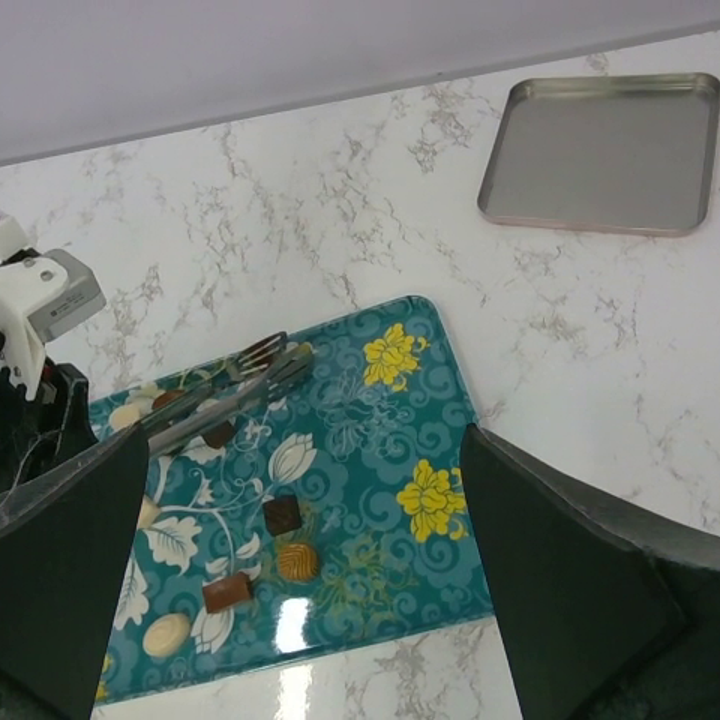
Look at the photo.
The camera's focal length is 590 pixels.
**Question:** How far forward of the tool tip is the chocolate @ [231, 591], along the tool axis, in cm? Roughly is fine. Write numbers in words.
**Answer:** Seven centimetres

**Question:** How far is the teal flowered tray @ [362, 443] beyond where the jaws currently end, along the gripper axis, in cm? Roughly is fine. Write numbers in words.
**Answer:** Eighteen centimetres

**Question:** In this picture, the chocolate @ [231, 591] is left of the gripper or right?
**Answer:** Left

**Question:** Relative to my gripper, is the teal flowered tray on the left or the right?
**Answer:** Right

